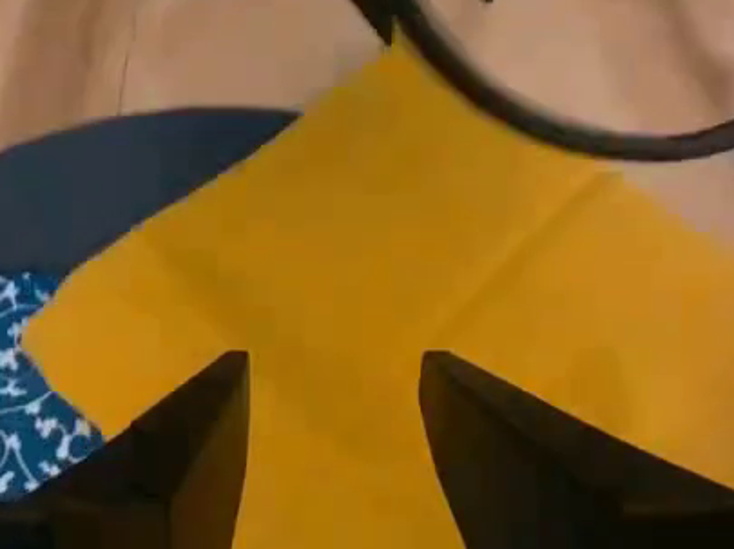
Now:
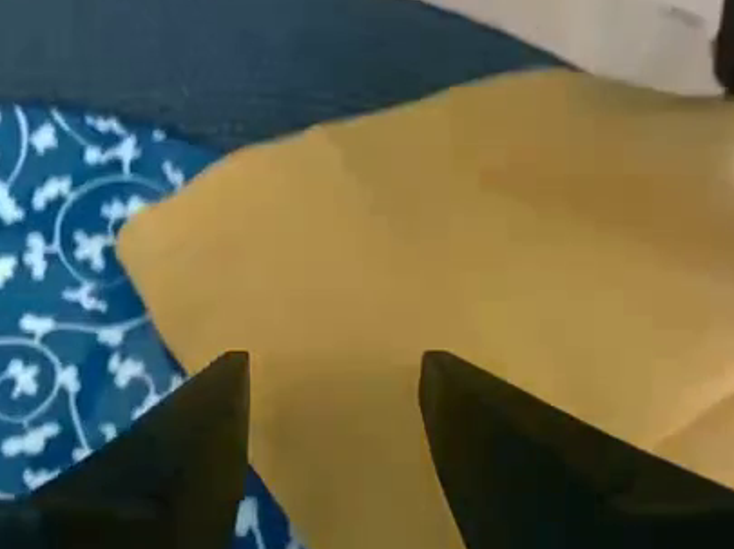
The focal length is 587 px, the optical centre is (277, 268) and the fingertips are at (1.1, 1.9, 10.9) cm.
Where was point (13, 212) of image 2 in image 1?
out of view
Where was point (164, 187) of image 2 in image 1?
[38, 305]
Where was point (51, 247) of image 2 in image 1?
out of view
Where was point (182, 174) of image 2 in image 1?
[47, 293]
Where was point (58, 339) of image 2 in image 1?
[2, 420]
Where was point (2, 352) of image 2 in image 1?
out of view
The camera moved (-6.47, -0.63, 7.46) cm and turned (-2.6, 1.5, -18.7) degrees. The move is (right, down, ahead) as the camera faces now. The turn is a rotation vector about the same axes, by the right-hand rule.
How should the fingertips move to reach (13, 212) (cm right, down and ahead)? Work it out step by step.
Same point in image 1: out of view, so can't triangulate
Depth ~ 13.5 cm
Right of the camera = (x - centre x) * depth / focal length = (13 - 277) * 13.5 / 587 = -6.1 cm
Down from the camera = (y - centre y) * depth / focal length = (212 - 268) * 13.5 / 587 = -1.3 cm
Offset = (right, down, depth) - fingertips = (-6.1, -1.3, 13.5) - (1.1, 1.9, 10.9) = (-7.2, -3.2, 2.6) cm
Between the fingers? no
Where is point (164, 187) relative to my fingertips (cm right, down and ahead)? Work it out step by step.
Same point in image 1: (38, 305)
Lens distortion: small
Without the rotation = (38, 305) rotated by (2.6, -1.5, 18.7) degrees = (25, 197)
Parallax in x = 25 - 164 = -139 px
Pixels from centre = 25 - 277 = -252 px
Depth = (focal length * move right - pixels from centre * move ahead) / parallax = (587 * (-6.47) - (-252) * 7.46) / (-139) = (-3797.89 - (-1879.92)) / (-139) = -1917.97 / (-139) = 13.8 cm
Right of the camera = (x - centre x) * depth / focal length = (164 - 277) * 13.8 / 587 = -2.7 cm
Down from the camera = (y - centre y) * depth / focal length = (187 - 268) * 13.8 / 587 = -1.9 cm
Offset = (right, down, depth) - fingertips = (-2.7, -1.9, 13.8) - (1.1, 1.9, 10.9) = (-3.8, -3.8, 2.9) cm
Between the fingers? no
